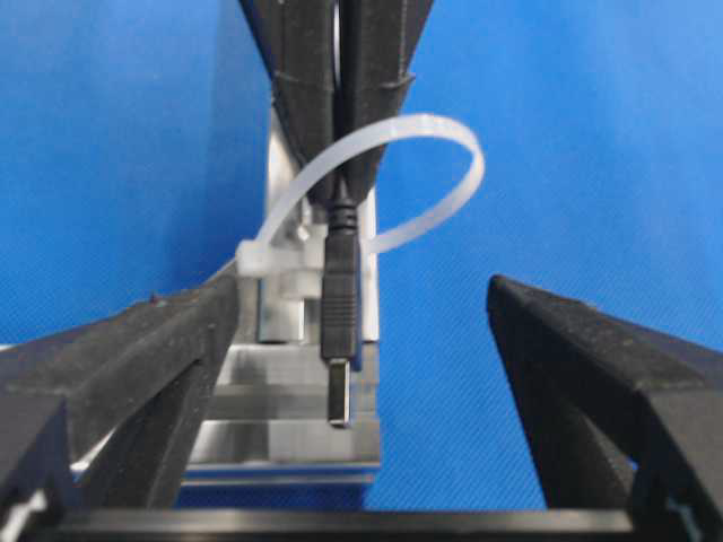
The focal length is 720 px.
For my depth test, please say which of pixel (585, 162) and pixel (586, 379) is the farther object.
=> Pixel (585, 162)
From where this photo was taken, how far away is pixel (228, 320)?
=> Approximately 15.2 cm
Need depth of pixel (324, 105) from the camera.
=> Approximately 14.8 cm
Is pixel (251, 375) farther from the camera than pixel (348, 340), or is it the other way around?
=> Pixel (251, 375)
Compute the depth of pixel (263, 43) in camera coordinates.
=> Approximately 14.2 cm
